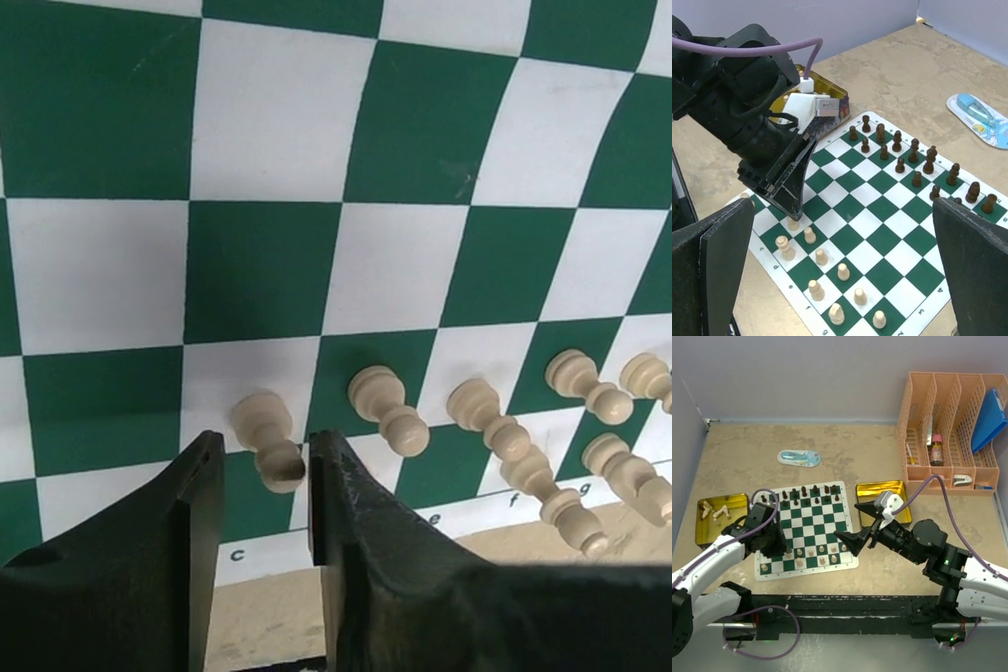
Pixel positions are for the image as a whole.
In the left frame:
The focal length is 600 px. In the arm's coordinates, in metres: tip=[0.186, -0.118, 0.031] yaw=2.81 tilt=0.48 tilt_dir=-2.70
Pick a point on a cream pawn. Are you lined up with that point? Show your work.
Cream pawn: at (269, 437)
Where the gripper would land: (257, 409)
Gap right in the picture ≈ 0.002 m
Gap up in the picture ≈ -0.006 m
Picture right, in the arm's axes = (cos(yaw), sin(yaw)) = (cos(2.81), sin(2.81)) = (-0.946, 0.326)
Picture up, in the arm's axes = (-sin(yaw), cos(yaw)) = (-0.326, -0.946)
Move = gap right × picture right + gap up × picture up = 0.002 × (-0.946, 0.326) + (-0.006) × (-0.326, -0.946) = (0.000, 0.006) m
New position = tip + move = (0.186, -0.118) + (0.000, 0.006) = (0.186, -0.112) m
Length of the move = √(0.000² + 0.006²) = 0.006 m
Lined up (within 0.02 m)? 0.006 < 0.02, so yes
